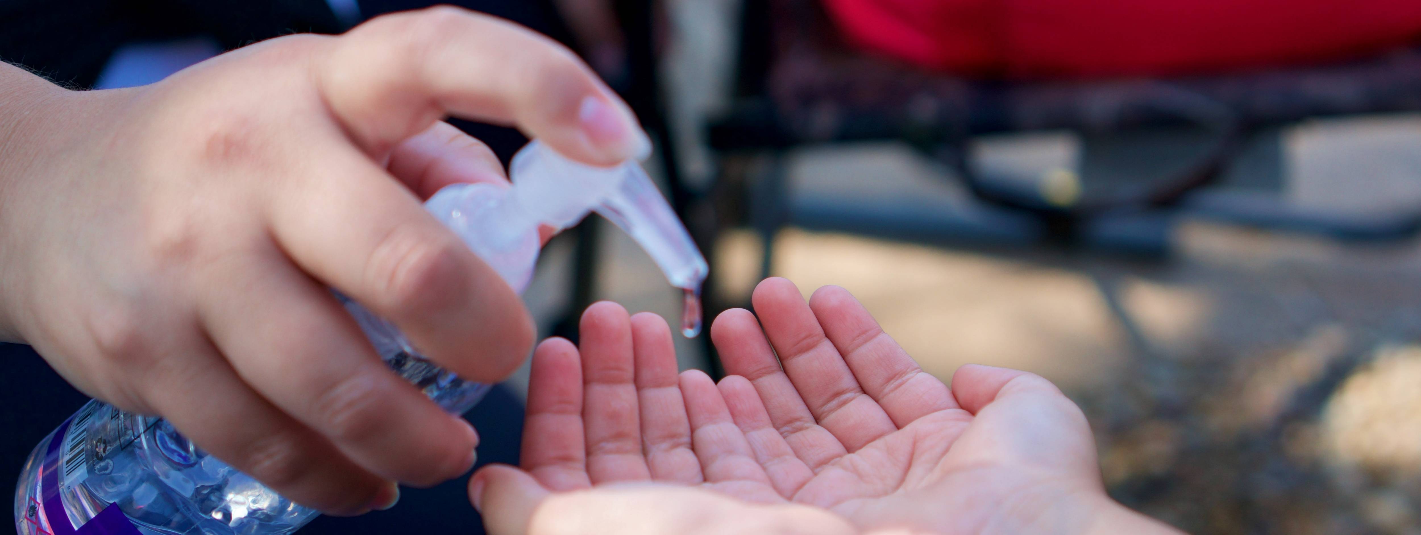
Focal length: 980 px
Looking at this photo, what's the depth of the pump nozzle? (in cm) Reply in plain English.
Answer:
That's 18.6 cm.
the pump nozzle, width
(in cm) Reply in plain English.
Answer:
Close to 2.5 cm.
